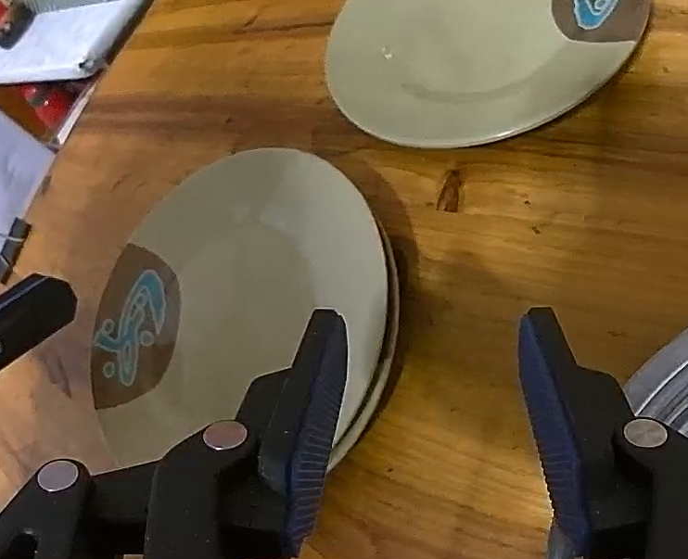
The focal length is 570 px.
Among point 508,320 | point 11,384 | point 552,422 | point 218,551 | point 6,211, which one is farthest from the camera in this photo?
point 6,211

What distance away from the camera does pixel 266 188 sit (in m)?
0.241

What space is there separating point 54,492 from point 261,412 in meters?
0.036

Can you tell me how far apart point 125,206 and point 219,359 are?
0.459ft

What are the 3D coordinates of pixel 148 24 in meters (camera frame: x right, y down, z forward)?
(-0.168, -0.201, 0.419)

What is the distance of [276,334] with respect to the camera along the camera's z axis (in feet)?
0.729

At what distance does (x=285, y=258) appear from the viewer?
23.2cm

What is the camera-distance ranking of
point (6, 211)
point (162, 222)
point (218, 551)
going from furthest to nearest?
point (6, 211), point (162, 222), point (218, 551)

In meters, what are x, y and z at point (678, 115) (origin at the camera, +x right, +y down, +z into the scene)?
(0.121, -0.057, 0.175)

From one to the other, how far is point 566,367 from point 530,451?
79 mm

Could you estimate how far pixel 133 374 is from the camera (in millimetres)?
238

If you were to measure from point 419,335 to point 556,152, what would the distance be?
8.4 centimetres

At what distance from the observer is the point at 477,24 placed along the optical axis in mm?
230

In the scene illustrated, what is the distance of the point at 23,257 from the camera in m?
0.372

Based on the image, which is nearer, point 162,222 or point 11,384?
point 162,222

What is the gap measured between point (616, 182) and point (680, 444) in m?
0.130

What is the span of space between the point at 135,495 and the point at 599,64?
19.3 cm

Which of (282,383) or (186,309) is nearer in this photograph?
(282,383)

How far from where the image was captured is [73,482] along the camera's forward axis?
74mm

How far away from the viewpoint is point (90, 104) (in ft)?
1.349

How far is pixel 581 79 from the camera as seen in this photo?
0.182m

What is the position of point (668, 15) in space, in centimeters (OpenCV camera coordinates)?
(13.4, -10.7, 19.1)
